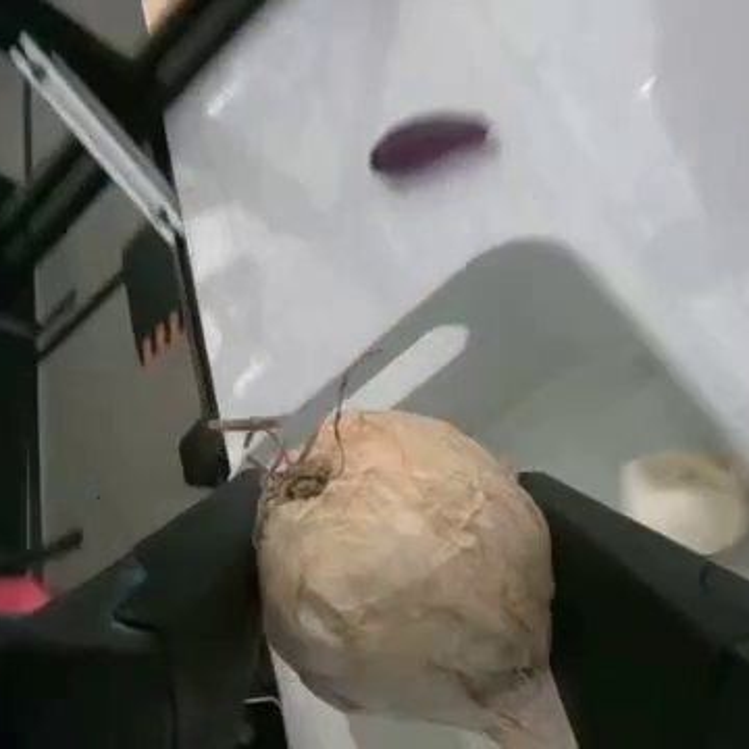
To line up with the dark purple eggplant, the gripper should sidestep right.
With the pale cream garlic bulb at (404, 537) as reference, camera depth of the dark purple eggplant: farther.
The vertical direction in the picture that takes the pale cream garlic bulb to the dark purple eggplant is up.
